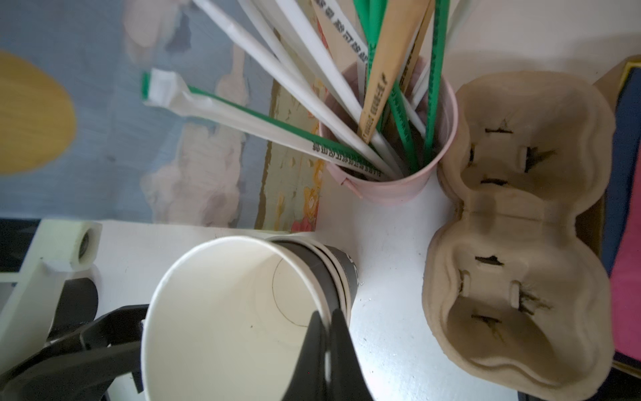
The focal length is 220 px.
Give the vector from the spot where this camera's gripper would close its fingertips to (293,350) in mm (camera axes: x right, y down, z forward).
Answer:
(-20, 43, 53)

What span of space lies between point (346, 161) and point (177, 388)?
0.14 m

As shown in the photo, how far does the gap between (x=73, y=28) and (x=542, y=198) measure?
261mm

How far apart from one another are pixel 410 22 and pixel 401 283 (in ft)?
0.72

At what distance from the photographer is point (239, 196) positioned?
0.472 feet

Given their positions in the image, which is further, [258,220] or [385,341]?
[385,341]

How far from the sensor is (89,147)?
0.07 meters

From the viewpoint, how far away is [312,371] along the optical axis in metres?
0.07

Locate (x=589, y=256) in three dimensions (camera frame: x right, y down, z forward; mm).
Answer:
(176, 36, 148)

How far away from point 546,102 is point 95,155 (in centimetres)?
28.0

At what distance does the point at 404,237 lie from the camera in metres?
0.25

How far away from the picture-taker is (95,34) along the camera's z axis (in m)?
0.07

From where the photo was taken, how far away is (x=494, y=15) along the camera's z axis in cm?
25.6

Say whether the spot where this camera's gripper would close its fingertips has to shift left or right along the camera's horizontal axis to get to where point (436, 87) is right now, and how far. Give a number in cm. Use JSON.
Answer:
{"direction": "right", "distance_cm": 6.9}

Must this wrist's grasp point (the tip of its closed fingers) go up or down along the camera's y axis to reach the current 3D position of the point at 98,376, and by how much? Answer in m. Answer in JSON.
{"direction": "down", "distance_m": 0.043}

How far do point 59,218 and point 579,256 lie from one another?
0.884 ft

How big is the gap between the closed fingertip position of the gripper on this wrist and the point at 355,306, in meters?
0.17

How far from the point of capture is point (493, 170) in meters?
0.20

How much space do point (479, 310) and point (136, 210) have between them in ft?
0.80

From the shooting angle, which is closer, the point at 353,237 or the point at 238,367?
the point at 238,367

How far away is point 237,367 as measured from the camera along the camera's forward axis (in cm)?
12.7

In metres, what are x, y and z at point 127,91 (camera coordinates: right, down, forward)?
(-0.070, -0.036, 0.080)

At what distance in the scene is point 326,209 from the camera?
0.28 metres

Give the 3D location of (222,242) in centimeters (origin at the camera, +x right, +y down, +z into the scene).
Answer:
(-4.8, 2.0, 10.7)

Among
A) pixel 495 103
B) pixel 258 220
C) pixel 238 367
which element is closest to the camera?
pixel 238 367

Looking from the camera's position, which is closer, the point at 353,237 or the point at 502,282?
the point at 502,282

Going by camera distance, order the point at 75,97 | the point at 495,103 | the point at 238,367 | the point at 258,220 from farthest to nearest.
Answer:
the point at 495,103
the point at 258,220
the point at 238,367
the point at 75,97
